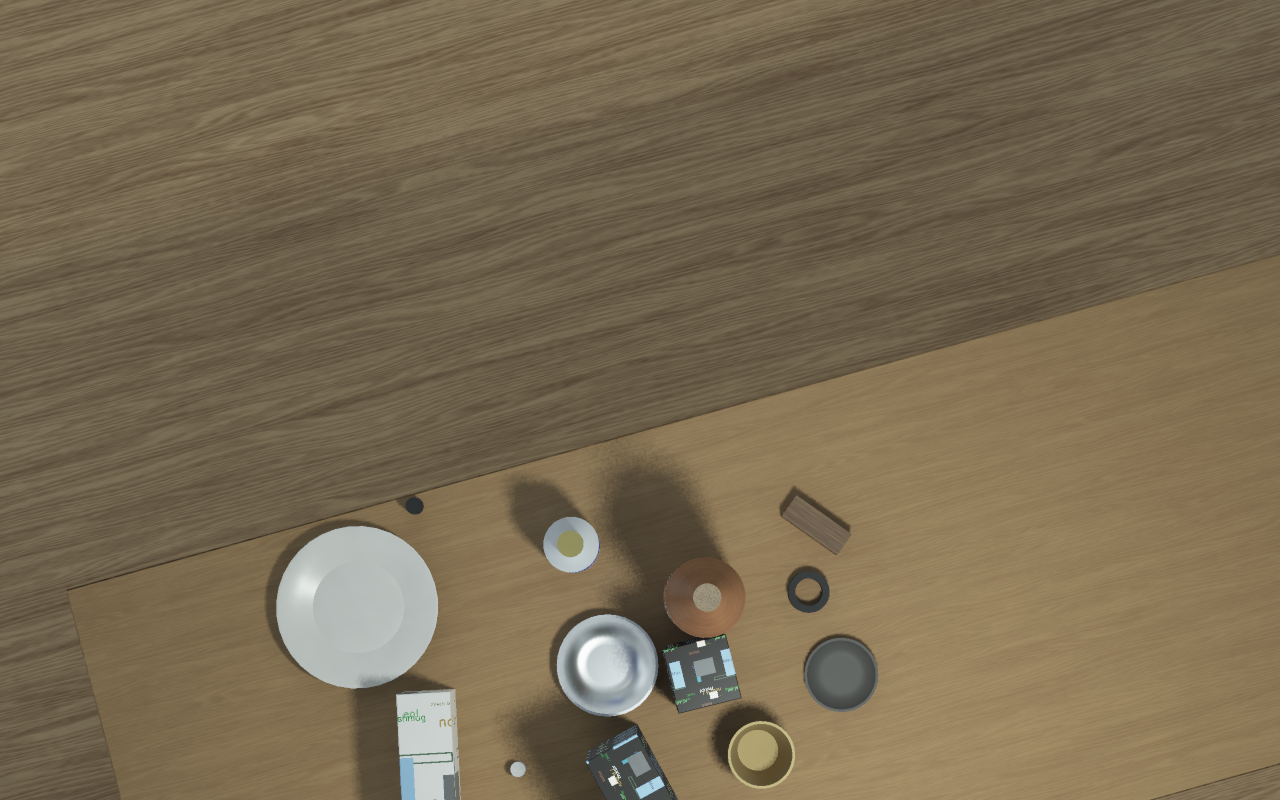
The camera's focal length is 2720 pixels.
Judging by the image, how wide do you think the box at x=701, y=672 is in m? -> 0.07 m
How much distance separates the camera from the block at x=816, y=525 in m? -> 3.19 m
